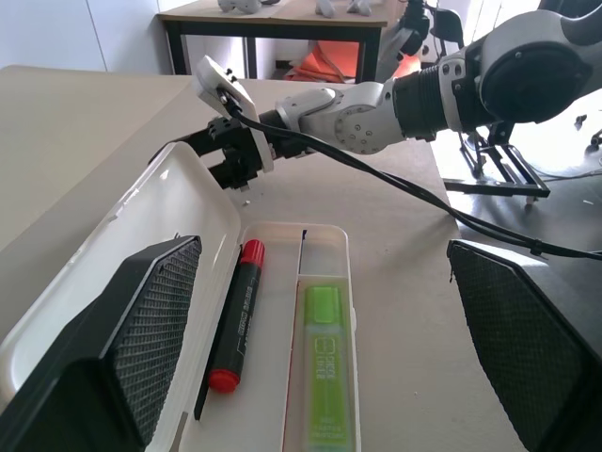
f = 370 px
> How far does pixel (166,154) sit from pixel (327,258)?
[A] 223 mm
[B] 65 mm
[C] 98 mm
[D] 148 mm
D
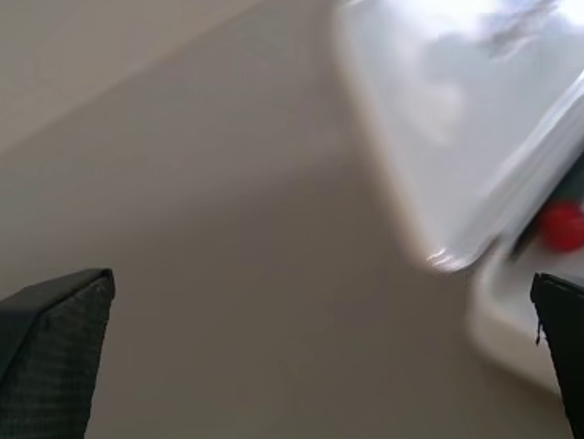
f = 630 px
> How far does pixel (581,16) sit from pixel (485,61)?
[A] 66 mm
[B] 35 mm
A
